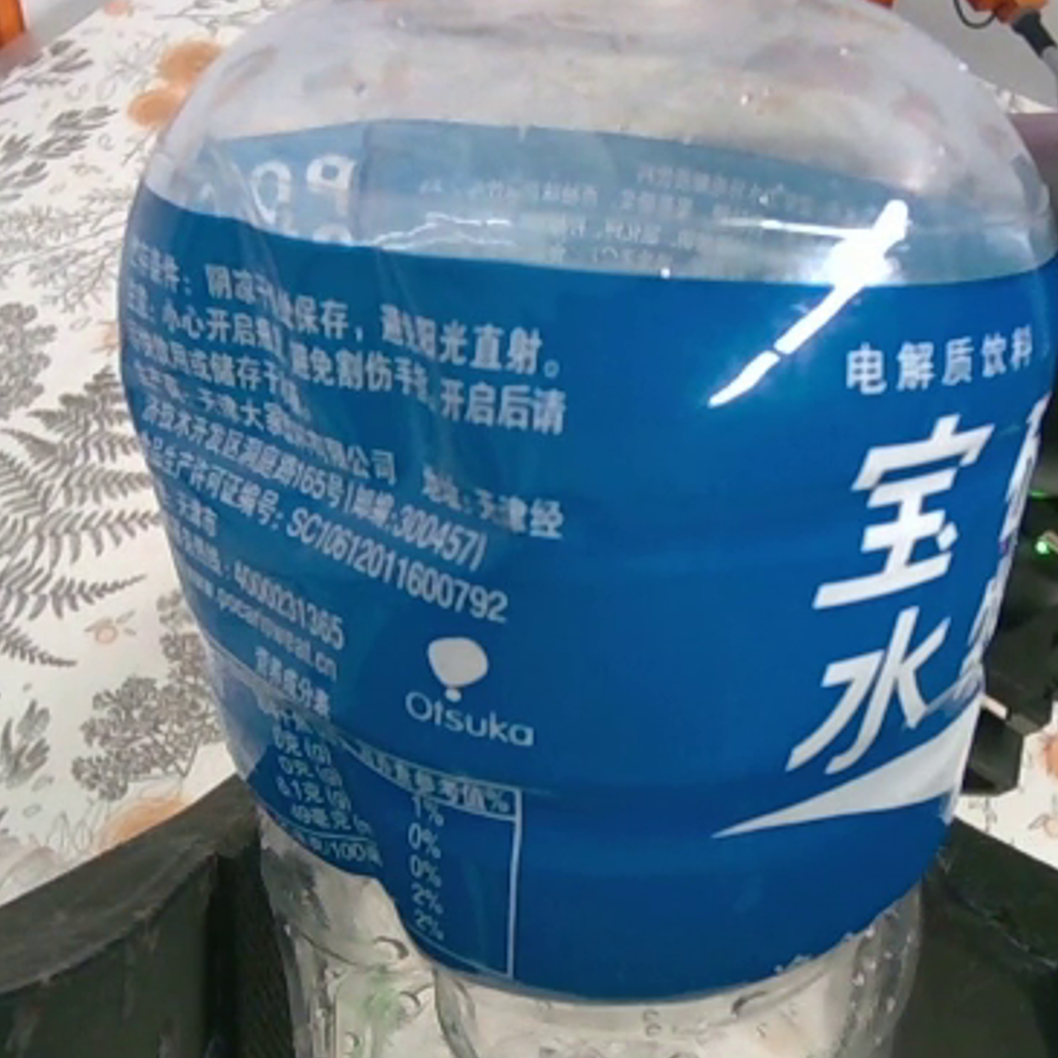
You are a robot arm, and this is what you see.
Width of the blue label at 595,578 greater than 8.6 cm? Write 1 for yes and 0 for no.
0
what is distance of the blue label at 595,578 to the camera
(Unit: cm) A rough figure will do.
6 cm
